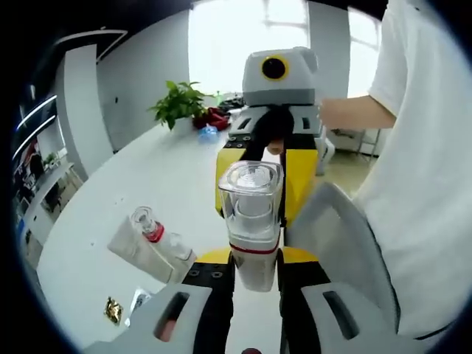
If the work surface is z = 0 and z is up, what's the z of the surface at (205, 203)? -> 0 mm.
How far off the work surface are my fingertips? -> 203 mm.
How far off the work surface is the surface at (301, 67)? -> 335 mm.
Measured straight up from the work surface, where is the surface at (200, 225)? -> 0 mm.
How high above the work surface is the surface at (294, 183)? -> 267 mm.
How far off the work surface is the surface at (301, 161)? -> 273 mm.
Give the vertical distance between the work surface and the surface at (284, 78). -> 321 mm.
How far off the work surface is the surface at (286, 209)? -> 260 mm.
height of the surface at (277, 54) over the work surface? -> 347 mm.
